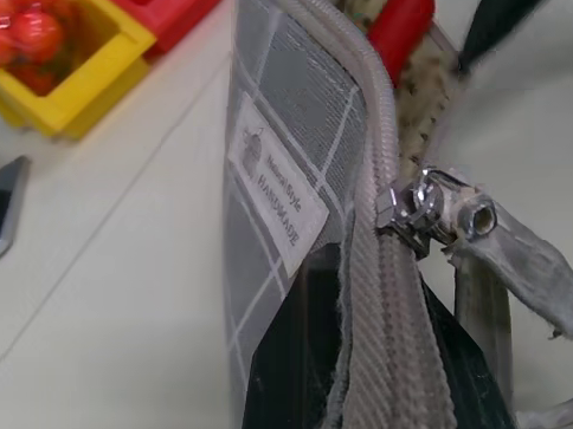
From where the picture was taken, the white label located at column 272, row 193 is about 13.2 centimeters away.
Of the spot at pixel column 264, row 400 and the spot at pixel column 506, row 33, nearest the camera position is the spot at pixel column 264, row 400.
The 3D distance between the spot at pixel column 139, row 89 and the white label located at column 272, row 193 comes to 33.8 centimeters.
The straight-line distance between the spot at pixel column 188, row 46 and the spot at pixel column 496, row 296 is 42.4 centimeters.
